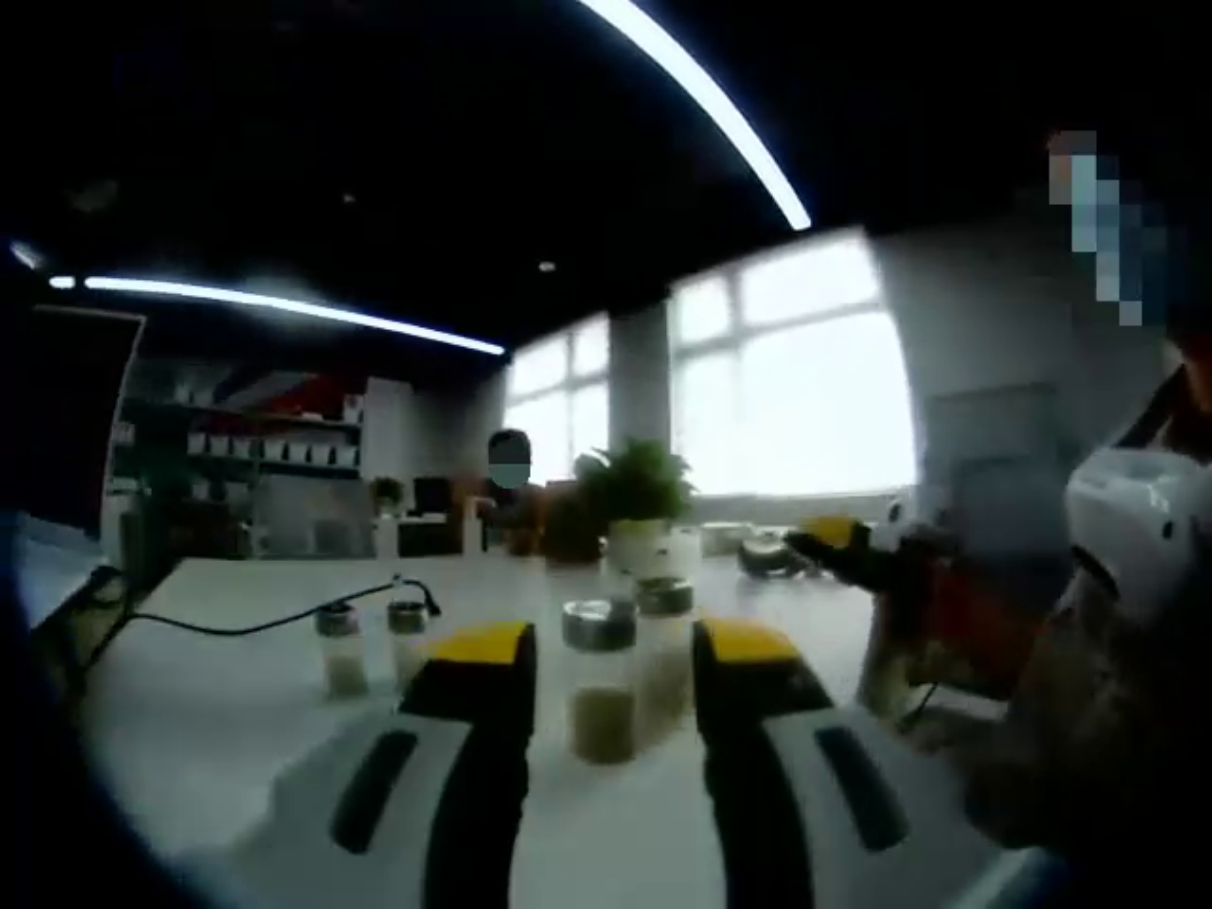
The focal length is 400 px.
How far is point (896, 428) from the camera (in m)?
1.93
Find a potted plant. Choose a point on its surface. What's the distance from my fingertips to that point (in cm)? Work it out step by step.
Where the fingertips would meet: at (608, 601), depth ≈ 12.4 cm
Potted plant: at (633, 483), depth ≈ 111.8 cm
Forward = object depth - fingertip depth = 111.8 - 12.4 = 99.4 cm
Right of the fingertips ≈ 5.3 cm
Down from the fingertips ≈ 4.7 cm
Distance = √(forward² + right² + down²) = √(99.4² + 5.3² + 4.7²) = 99.7 cm
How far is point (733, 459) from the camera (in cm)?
270.4
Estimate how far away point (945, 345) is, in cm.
167.8
